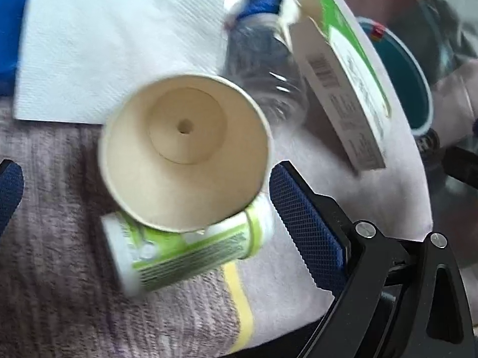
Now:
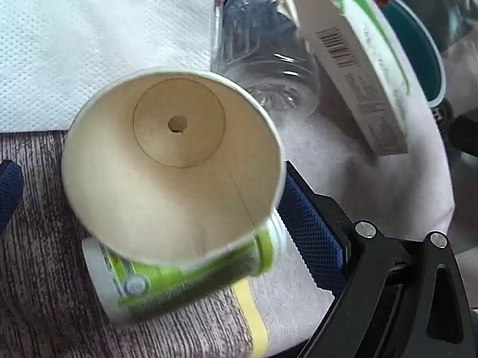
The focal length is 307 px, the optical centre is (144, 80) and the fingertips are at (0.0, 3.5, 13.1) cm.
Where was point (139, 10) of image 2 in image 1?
[161, 29]
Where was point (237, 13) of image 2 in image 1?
[241, 38]
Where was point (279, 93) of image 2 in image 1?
[272, 107]
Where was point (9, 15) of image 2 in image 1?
[54, 21]
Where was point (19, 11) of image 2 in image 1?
[62, 20]
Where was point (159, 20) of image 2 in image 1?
[176, 38]
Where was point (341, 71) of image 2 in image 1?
[325, 91]
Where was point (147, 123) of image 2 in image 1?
[159, 124]
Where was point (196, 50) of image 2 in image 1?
[204, 66]
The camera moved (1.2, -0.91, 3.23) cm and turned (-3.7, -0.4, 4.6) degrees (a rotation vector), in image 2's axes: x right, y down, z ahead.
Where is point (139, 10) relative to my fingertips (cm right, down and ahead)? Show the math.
Same point in image 1: (161, 29)
Lens distortion: small
With the camera's turn undone = (161, 29) rotated by (3.7, 0.4, -4.6) degrees = (158, 7)
Disparity in x = 158 - 139 = 19 px
Pixels from centre = 158 - 144 = 14 px
Depth = (focal length · move right - pixels from centre · move ahead) / disparity = (307 · 1.2 - 14 · 3.23) / 19 = (368.4 - 45.22) / 19 = 323.18 / 19 = 17.0 cm
Right of the camera = (x - centre x) · depth / focal length = (139 - 144) · 17.0 / 307 = -0.3 cm
Down from the camera = (y - centre y) · depth / focal length = (10 - 80) · 17.0 / 307 = -3.9 cm
From the fingertips = (right, down, depth) - fingertips = (-0.3, -3.9, 17.0) - (0.0, 3.5, 13.1) = (-0.3, -7.4, 3.9) cm
Between the fingers? no
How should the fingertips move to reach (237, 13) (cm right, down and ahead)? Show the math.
Same point in image 1: (241, 38)
Lens distortion: small
With the camera's turn undone = (241, 38) rotated by (3.7, 0.4, -4.6) degrees = (240, 10)
Disparity in x = 240 - 237 = 3 px, too small to triangulate
Estimated depth ≈ 17.8 cm
Right of the camera ≈ 5.7 cm
Down from the camera ≈ -4.1 cm
From the fingertips = (right, down, depth) - fingertips = (5.7, -4.1, 17.8) - (0.0, 3.5, 13.1) = (5.7, -7.6, 4.7) cm
Between the fingers? no
